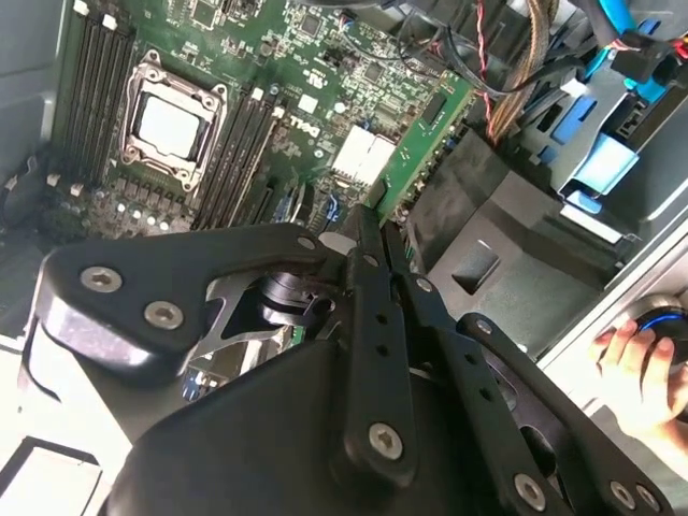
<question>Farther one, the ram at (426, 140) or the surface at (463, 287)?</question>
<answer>surface at (463, 287)</answer>
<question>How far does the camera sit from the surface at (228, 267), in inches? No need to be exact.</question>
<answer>4</answer>
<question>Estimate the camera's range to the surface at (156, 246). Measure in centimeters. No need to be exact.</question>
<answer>9</answer>
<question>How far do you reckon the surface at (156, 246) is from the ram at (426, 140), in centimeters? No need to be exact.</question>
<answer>11</answer>
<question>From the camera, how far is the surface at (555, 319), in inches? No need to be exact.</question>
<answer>11</answer>
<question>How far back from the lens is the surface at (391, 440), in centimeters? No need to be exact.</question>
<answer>7</answer>
